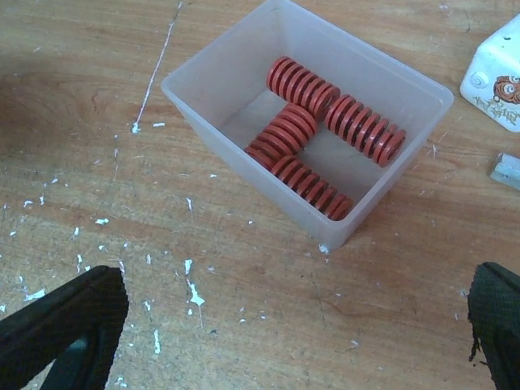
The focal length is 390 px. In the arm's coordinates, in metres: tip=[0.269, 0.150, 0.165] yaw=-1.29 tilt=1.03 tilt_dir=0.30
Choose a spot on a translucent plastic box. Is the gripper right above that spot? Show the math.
Translucent plastic box: at (218, 90)
Where the gripper would land: (312, 345)
Error right in the picture ≈ -0.063 m
Error up in the picture ≈ 0.160 m
Picture right, in the arm's axes = (cos(yaw), sin(yaw)) = (cos(-1.29), sin(-1.29)) = (0.277, -0.961)
Picture up, in the arm's axes = (-sin(yaw), cos(yaw)) = (0.961, 0.277)
Move = error right * picture right + error up * picture up = -0.063 * (0.277, -0.961) + 0.160 * (0.961, 0.277) = (0.136, 0.105) m
New position = tip + move = (0.269, 0.150) + (0.136, 0.105) = (0.405, 0.255) m
Length of the move = sqrt(0.136^2 + 0.105^2) = 0.172 m
Lined up (within 0.02 m)? 0.172 >= 0.02, so no
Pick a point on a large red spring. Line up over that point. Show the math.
Large red spring: at (298, 85)
Where the gripper would land: (312, 345)
Error right in the picture ≈ -0.006 m
Error up in the picture ≈ 0.167 m
Picture right, in the arm's axes = (cos(yaw), sin(yaw)) = (cos(-1.29), sin(-1.29)) = (0.277, -0.961)
Picture up, in the arm's axes = (-sin(yaw), cos(yaw)) = (0.961, 0.277)
Move = error right * picture right + error up * picture up = -0.006 * (0.277, -0.961) + 0.167 * (0.961, 0.277) = (0.159, 0.052) m
New position = tip + move = (0.269, 0.150) + (0.159, 0.052) = (0.428, 0.202) m
Length of the move = sqrt(0.159^2 + 0.052^2) = 0.167 m
Lined up to begin with (within 0.02 m)? 0.167 >= 0.02, so no
